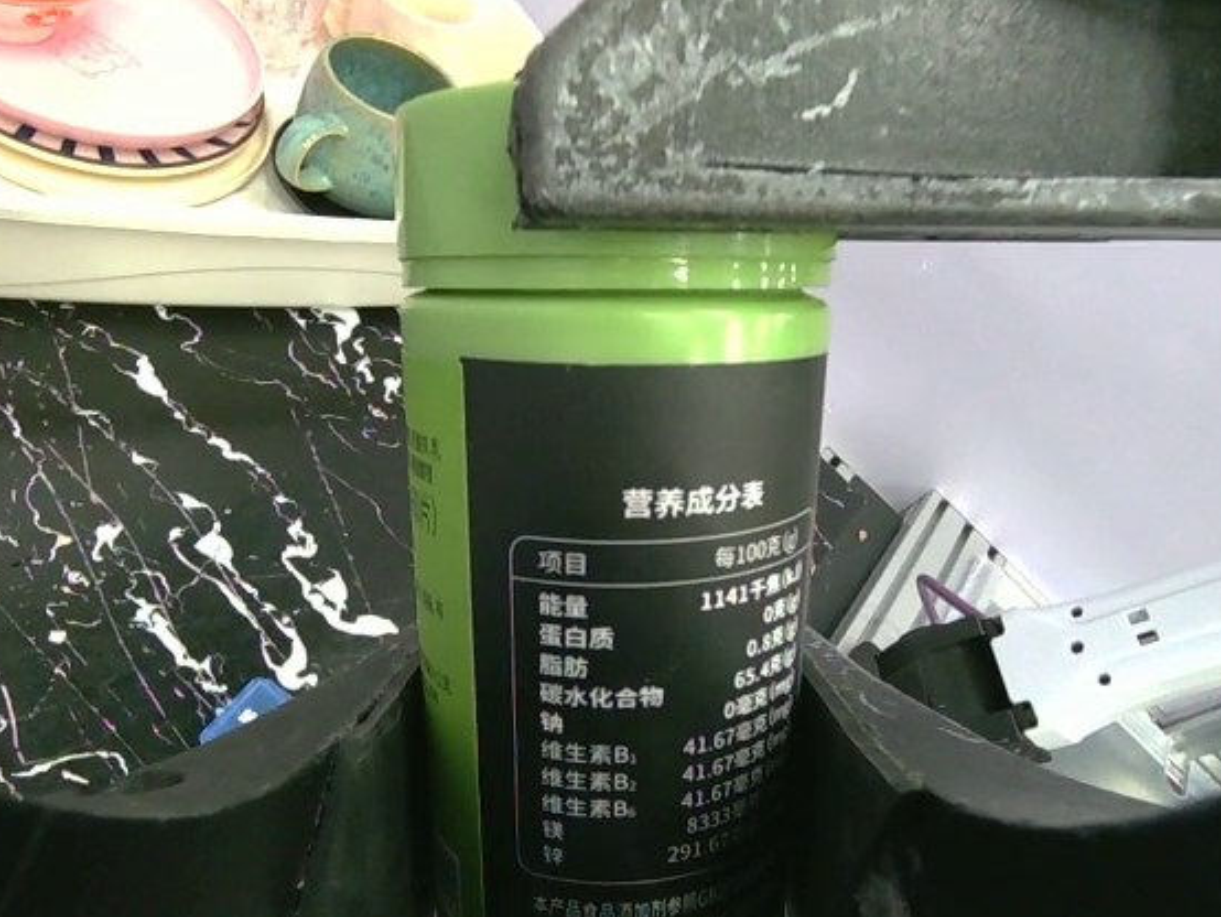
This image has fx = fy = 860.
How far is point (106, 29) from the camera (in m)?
0.539
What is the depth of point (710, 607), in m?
0.092
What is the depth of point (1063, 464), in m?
0.695
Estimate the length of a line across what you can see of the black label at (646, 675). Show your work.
Real size ~ 3.9 cm
Edges: (476, 677), (798, 675)
Apparent size = sqrt((798 - 476)**2 + (677 - 675)**2) = 322 px
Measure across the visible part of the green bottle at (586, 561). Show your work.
Real size ~ 4.6 cm
Edges: (415, 561), (807, 561)
Apparent size = 807 - 415 = 392 px
